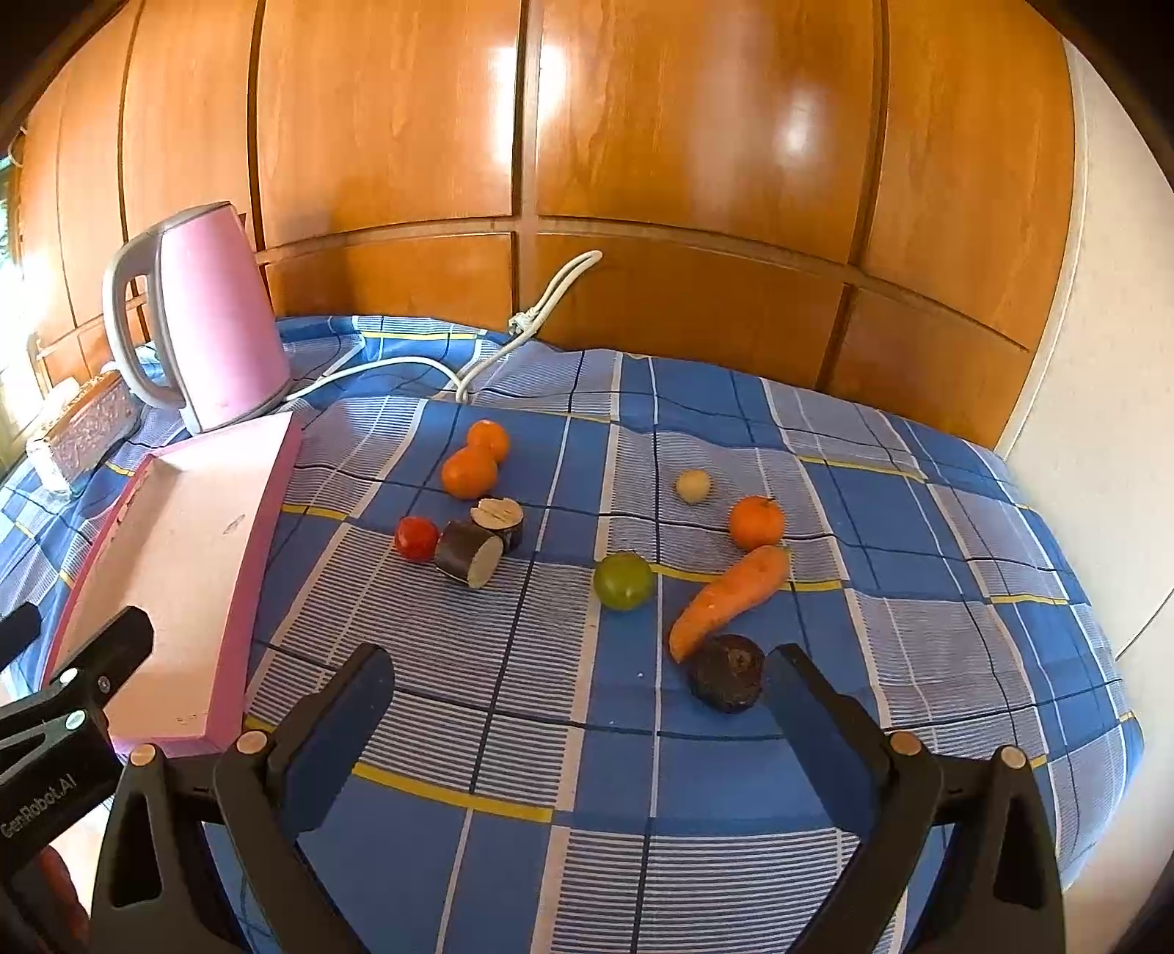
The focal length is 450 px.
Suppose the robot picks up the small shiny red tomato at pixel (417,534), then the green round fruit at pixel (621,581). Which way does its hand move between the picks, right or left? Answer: Right.
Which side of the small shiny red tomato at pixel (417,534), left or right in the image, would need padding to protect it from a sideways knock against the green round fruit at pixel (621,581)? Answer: Right.
